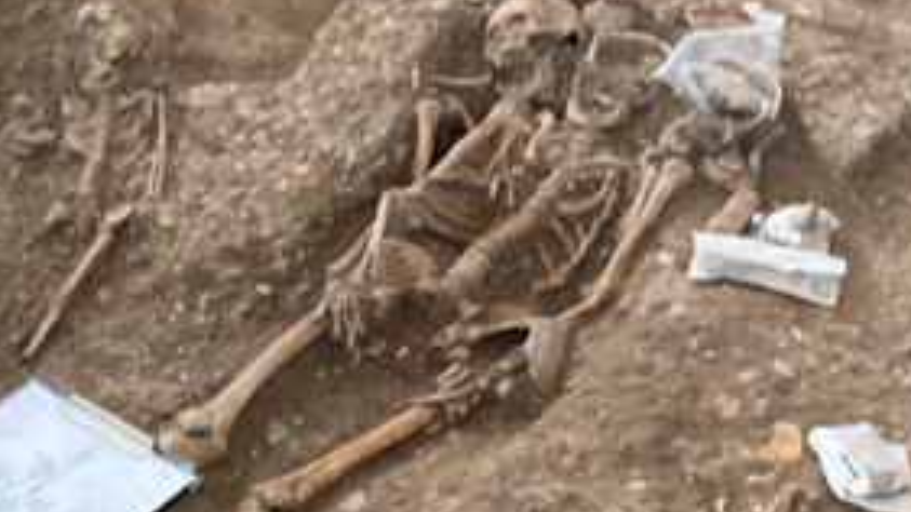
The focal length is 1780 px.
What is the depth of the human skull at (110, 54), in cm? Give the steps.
Endpoints: (109, 16), (109, 93)
True size ≈ 19.8 cm
Apparent size = 93 - 16 = 77 px
Distance = focal length · true size / apparent size = 1780 · 19.8 / 77 = 457.7 cm
